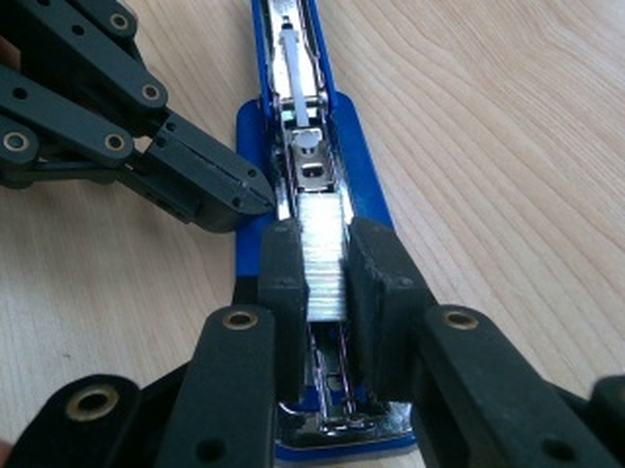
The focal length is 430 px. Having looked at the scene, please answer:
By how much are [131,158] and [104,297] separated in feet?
0.192

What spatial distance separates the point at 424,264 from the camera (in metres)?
0.153

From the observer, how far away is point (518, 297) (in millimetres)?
148

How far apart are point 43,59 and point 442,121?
14.8 centimetres

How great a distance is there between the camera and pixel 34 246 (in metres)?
0.154

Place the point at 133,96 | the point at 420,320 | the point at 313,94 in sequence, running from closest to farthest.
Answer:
1. the point at 420,320
2. the point at 133,96
3. the point at 313,94

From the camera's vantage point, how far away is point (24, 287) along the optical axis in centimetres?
14.6

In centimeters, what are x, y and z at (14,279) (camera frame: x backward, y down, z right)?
(-14.7, 1.7, -10.8)

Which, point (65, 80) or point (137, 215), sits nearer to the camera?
point (65, 80)

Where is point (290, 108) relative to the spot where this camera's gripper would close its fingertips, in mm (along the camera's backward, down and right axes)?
(-32, -49, -11)

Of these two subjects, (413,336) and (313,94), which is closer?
(413,336)

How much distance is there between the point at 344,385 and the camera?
0.100 metres

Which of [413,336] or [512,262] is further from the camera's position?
[512,262]

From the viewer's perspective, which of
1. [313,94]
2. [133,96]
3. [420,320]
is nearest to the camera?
[420,320]

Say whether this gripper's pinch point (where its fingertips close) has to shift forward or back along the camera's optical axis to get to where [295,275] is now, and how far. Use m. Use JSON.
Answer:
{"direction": "back", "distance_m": 0.037}

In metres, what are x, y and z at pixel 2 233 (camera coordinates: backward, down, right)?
(-0.156, 0.000, -0.119)

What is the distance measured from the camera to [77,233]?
156mm

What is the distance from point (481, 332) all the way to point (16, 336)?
14.6 cm

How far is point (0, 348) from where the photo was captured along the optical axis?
13.6 centimetres

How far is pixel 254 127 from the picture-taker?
0.166 m

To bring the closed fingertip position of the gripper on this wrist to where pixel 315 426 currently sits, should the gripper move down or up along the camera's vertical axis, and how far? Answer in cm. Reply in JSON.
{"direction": "down", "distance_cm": 4.4}

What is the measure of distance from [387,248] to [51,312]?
122 mm

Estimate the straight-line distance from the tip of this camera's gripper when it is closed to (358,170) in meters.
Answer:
0.054

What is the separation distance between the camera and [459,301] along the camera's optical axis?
0.483 ft

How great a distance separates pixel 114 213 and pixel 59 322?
0.146ft

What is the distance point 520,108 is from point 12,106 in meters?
0.187

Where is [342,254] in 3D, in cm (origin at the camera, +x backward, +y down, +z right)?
(-9.6, 0.5, 0.7)
